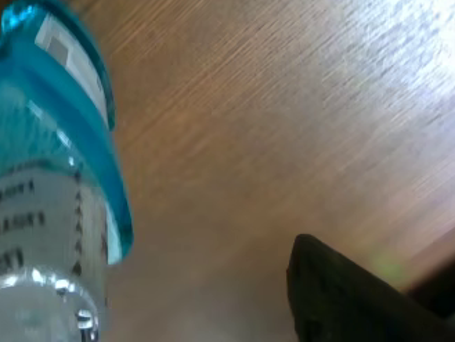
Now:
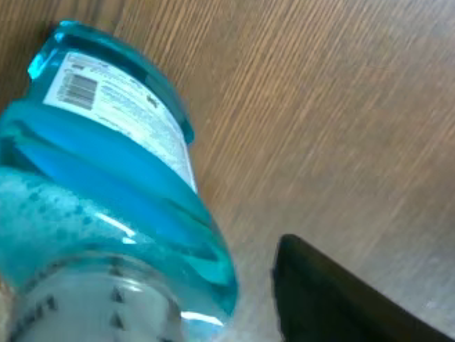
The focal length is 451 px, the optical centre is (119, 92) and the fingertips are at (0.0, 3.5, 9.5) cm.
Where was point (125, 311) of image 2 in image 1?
[82, 205]
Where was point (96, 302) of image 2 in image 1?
[65, 195]
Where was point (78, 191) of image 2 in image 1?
[57, 121]
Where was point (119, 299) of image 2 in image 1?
[78, 198]
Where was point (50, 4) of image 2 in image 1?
out of view
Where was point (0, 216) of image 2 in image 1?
out of view
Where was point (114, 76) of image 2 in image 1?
[78, 51]
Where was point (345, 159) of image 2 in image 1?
[213, 197]
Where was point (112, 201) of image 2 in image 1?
[77, 138]
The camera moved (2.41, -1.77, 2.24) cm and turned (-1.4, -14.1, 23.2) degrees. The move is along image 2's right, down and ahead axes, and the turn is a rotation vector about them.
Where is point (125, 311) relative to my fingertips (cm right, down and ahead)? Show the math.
Same point in image 1: (82, 205)
Lens distortion: small
Without the rotation = (82, 205) rotated by (1.4, 14.1, -23.2) degrees = (237, 179)
Disparity in y = 179 - 311 = -132 px
Pixels from centre = 179 - 92 = 87 px
Depth = (focal length * move down - pixels from centre * move ahead) / disparity = (451 * (-1.77) - 87 * 2.24) / (-132) = (-798.27 - 194.88) / (-132) = -993.15 / (-132) = 7.5 cm
Right of the camera = (x - centre x) * depth / focal length = (125 - 119) * 7.5 / 451 = 0.1 cm
Down from the camera = (y - centre y) * depth / focal length = (311 - 92) * 7.5 / 451 = 3.6 cm
From the fingertips = (right, down, depth) - fingertips = (0.1, 3.6, 7.5) - (0.0, 3.5, 9.5) = (0.1, 0.1, -2.0) cm
Between the fingers? yes
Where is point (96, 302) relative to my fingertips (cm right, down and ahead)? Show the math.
Same point in image 1: (65, 195)
Lens distortion: small
Without the rotation = (65, 195) rotated by (1.4, 14.1, -23.2) degrees = (217, 175)
Disparity in y = 175 - 302 = -127 px
Pixels from centre = 175 - 92 = 83 px
Depth = (focal length * move down - pixels from centre * move ahead) / disparity = (451 * (-1.77) - 83 * 2.24) / (-127) = (-798.27 - 185.92) / (-127) = -984.19 / (-127) = 7.7 cm
Right of the camera = (x - centre x) * depth / focal length = (96 - 119) * 7.7 / 451 = -0.4 cm
Down from the camera = (y - centre y) * depth / focal length = (302 - 92) * 7.7 / 451 = 3.6 cm
From the fingertips = (right, down, depth) - fingertips = (-0.4, 3.6, 7.7) - (0.0, 3.5, 9.5) = (-0.4, 0.1, -1.8) cm
Between the fingers? yes
